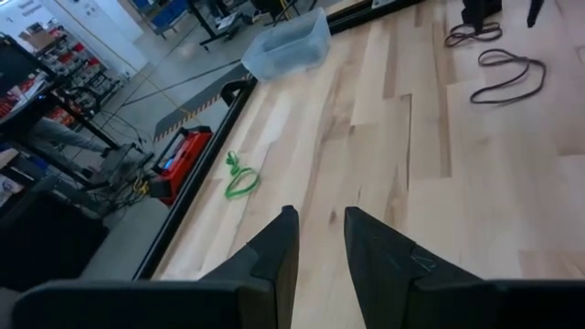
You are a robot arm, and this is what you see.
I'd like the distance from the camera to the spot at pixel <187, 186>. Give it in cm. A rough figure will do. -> 52 centimetres
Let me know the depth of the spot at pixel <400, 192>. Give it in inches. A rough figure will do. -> 13 inches
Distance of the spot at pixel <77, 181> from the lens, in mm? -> 2736 millimetres
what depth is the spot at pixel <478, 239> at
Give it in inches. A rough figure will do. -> 10 inches
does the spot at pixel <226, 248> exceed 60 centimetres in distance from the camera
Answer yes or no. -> no
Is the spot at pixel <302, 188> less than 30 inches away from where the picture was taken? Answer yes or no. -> yes
